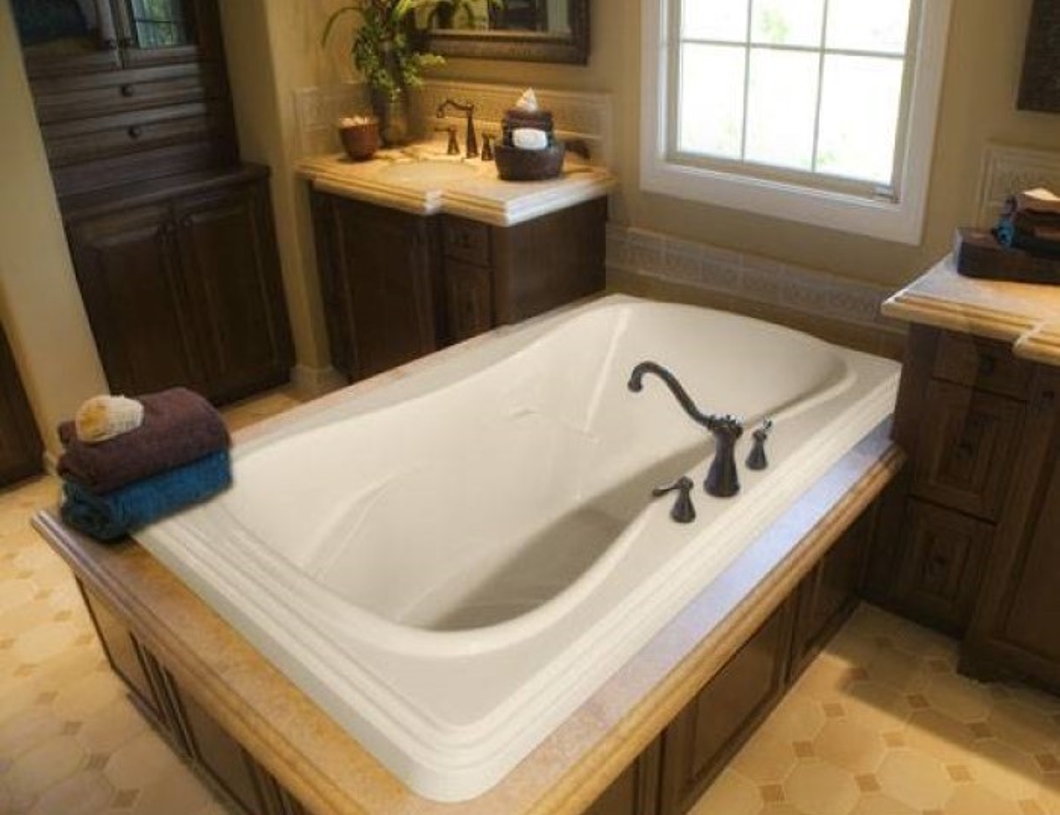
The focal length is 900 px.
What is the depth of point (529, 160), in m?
2.762
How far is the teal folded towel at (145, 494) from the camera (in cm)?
167.0
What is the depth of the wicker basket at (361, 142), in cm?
307.4
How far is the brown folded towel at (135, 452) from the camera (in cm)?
167.0
